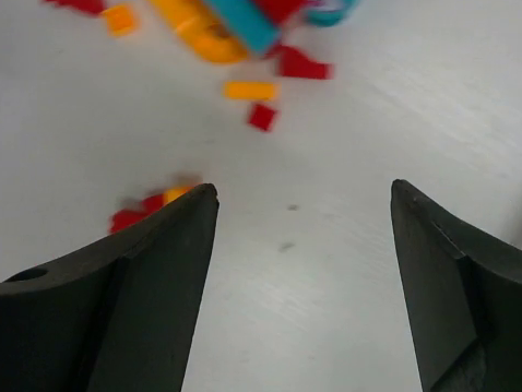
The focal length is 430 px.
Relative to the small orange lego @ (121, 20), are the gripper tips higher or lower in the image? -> lower
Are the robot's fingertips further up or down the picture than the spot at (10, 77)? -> down
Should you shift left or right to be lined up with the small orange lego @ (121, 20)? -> left
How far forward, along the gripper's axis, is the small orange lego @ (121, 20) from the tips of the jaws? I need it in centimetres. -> 14.4
